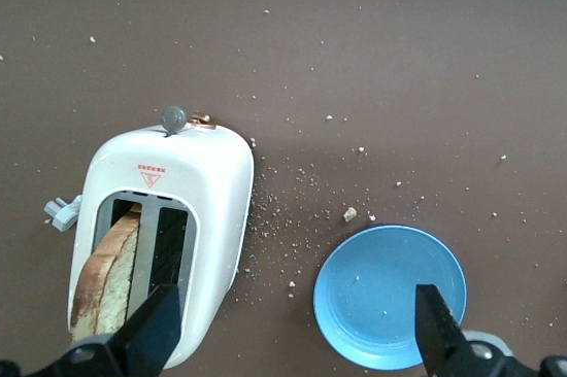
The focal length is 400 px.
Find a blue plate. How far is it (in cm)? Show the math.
Position in the image: (367, 281)
Edges: (335, 349), (440, 242)
Apparent size = sqrt((440 - 335)^2 + (349 - 242)^2) = 150 px
Physical size: about 19.7 cm
Depth = focal length * physical size / apparent size = 400 * 19.7 / 150 = 52.5 cm
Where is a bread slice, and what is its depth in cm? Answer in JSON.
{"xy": [99, 308], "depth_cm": 29.6}
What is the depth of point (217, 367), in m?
0.541
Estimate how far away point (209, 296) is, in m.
0.372
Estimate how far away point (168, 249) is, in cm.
38.8
